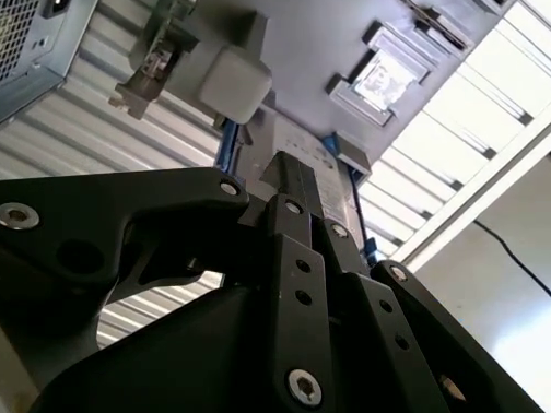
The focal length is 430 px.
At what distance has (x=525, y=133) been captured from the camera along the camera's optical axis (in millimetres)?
368

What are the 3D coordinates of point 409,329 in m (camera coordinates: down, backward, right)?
(0.025, -0.089, 0.027)

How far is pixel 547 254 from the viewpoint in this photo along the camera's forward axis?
2.858ft

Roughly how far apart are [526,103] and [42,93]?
0.377 meters

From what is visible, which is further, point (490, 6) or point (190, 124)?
point (190, 124)

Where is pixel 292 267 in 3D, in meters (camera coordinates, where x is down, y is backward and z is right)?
(0.012, -0.089, 0.003)

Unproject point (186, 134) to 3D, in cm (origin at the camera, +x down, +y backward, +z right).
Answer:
(-6.2, -37.1, -7.7)

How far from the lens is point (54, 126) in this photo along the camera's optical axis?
0.366 m

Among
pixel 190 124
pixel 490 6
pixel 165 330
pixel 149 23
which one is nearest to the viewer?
pixel 165 330

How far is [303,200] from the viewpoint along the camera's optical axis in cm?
13.3

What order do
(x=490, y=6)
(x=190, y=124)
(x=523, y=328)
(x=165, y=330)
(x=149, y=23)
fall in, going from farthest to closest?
1. (x=523, y=328)
2. (x=190, y=124)
3. (x=149, y=23)
4. (x=490, y=6)
5. (x=165, y=330)

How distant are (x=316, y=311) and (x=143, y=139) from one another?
0.328 m

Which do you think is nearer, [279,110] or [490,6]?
[490,6]

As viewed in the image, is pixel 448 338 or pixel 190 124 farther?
pixel 190 124

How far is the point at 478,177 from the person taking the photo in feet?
1.286

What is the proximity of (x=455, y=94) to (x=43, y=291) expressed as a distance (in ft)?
1.157

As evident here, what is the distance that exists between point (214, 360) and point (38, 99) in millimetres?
301

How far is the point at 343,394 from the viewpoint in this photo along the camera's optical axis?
7.5 centimetres

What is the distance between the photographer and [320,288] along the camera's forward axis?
88 millimetres

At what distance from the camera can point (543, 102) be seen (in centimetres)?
35.3

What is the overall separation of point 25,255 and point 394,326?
0.067 m

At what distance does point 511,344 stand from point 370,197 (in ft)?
2.977

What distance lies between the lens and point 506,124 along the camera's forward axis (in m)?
0.363
